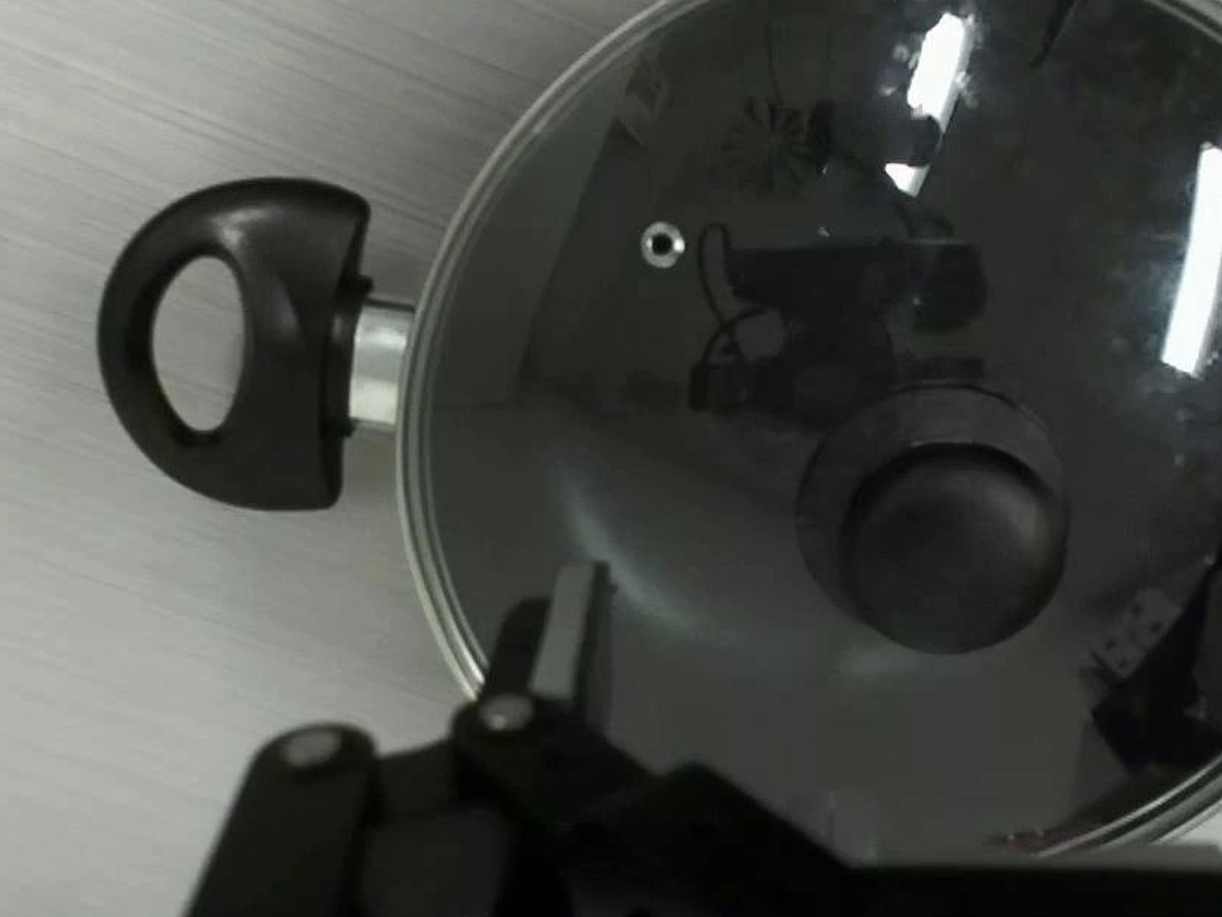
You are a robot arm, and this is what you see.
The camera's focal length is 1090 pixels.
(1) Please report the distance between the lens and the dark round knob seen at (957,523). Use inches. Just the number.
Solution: 9.1
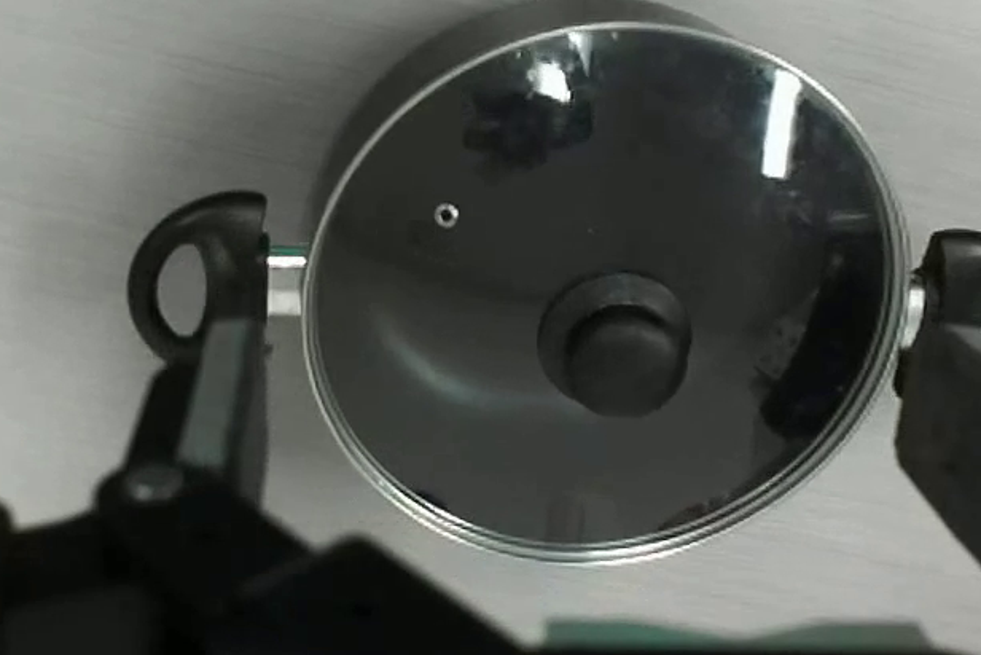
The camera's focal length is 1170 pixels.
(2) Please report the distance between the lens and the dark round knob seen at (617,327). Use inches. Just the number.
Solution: 18.1
